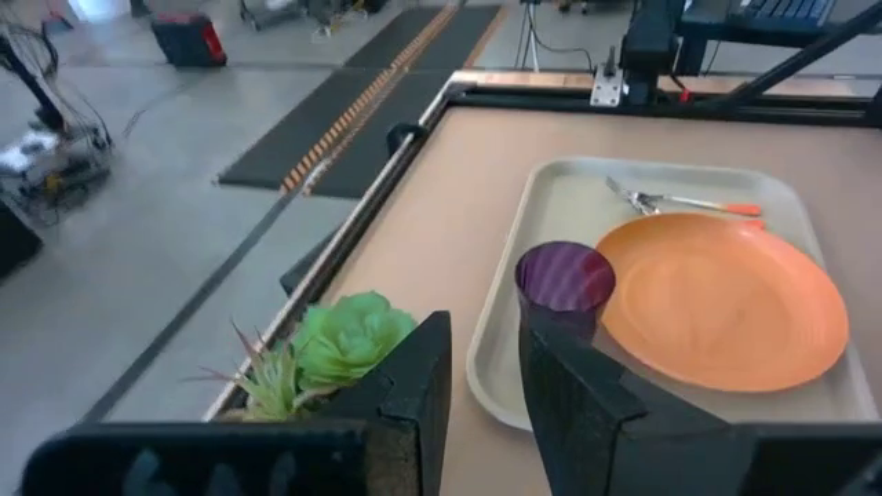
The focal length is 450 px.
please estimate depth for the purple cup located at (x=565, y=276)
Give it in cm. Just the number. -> 42.5
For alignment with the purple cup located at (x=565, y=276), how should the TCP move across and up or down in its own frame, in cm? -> right by 10.4 and down by 11.1
